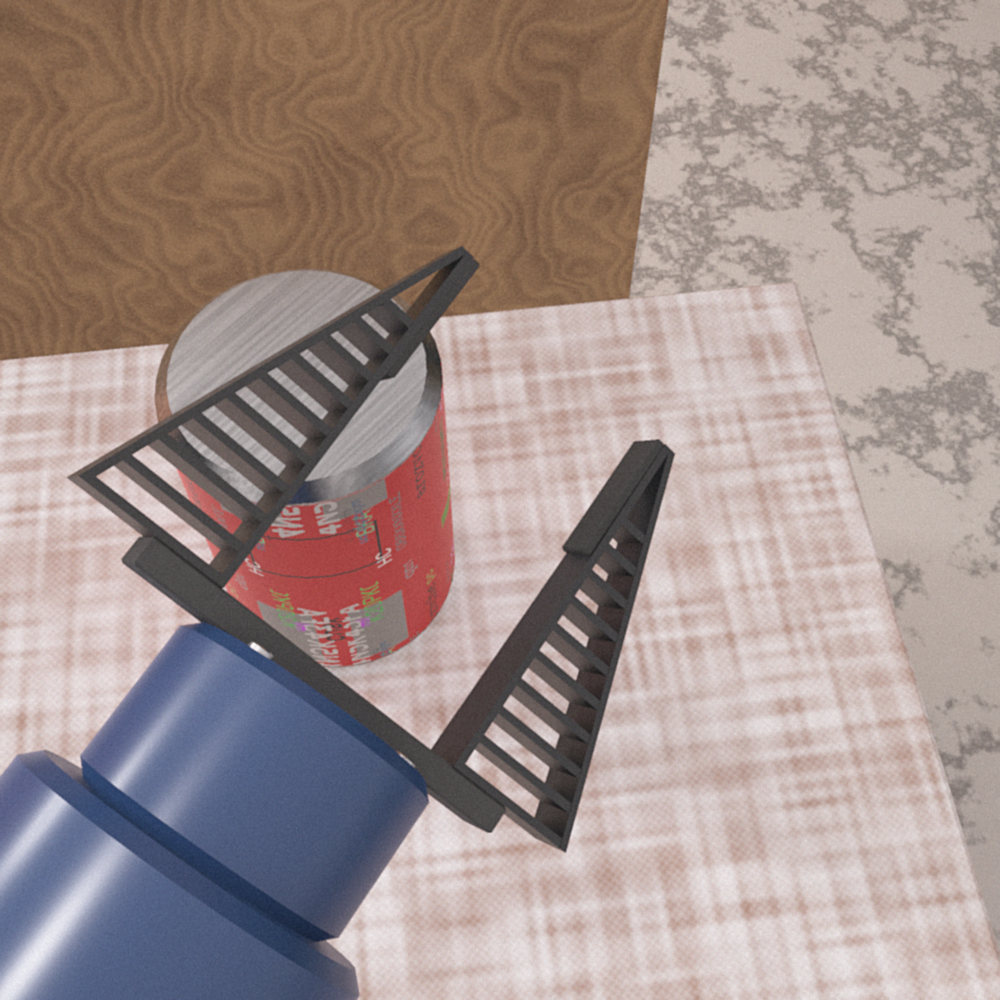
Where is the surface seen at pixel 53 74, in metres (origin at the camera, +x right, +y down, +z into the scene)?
(-0.234, -0.223, 0.681)

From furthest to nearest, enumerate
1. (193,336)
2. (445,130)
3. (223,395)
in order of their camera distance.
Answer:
(445,130) > (193,336) > (223,395)

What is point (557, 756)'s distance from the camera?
10.11 inches

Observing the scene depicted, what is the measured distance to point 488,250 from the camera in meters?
0.843

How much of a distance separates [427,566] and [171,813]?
18.0 cm

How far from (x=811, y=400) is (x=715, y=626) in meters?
0.097

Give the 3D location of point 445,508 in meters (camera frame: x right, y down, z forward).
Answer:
(-0.016, 0.002, 0.376)

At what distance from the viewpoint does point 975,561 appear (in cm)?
112.4

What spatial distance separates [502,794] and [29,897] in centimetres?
9.0

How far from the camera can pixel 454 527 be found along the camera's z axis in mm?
435

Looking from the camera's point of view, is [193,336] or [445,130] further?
[445,130]

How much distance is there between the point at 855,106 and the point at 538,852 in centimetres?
120.4

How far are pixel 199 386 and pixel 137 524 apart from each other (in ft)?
0.369

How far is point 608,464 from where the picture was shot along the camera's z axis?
0.447 meters

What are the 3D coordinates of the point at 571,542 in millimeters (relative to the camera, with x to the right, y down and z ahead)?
(15, 9, 267)

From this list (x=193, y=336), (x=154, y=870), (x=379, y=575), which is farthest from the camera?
(x=379, y=575)

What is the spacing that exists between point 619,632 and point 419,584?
0.128 m

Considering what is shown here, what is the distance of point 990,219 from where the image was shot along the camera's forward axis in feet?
4.325

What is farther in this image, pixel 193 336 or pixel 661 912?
pixel 661 912

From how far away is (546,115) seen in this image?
748 millimetres

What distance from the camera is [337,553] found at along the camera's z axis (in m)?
0.341

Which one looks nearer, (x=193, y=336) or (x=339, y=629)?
(x=193, y=336)

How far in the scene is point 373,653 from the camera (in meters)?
0.401
